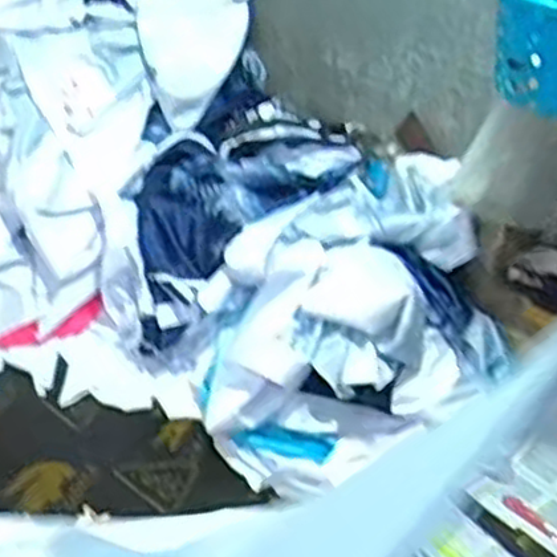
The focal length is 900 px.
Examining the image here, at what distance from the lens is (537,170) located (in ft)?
2.942

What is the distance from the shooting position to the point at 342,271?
3.325ft

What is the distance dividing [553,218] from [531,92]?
0.705 feet

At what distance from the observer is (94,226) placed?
1.120 meters

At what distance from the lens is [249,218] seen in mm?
1092

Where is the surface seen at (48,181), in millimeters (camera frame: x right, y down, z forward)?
(-288, -122, 1116)

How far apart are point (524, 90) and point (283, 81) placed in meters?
0.536

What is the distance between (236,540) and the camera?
0.481 meters

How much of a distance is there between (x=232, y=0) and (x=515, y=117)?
53.7 cm

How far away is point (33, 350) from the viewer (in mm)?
1114

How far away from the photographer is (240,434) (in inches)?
39.80

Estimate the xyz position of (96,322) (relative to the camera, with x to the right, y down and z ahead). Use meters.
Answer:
(-0.234, 0.057, 1.150)

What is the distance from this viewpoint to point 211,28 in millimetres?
1228

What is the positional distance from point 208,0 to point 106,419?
1.906ft

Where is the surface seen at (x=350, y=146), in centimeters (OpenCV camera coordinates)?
(9.1, -16.8, 114.5)

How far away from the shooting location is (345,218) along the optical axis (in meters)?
1.055

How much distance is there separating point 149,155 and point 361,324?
37.0cm

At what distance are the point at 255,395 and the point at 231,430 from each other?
2.29 inches
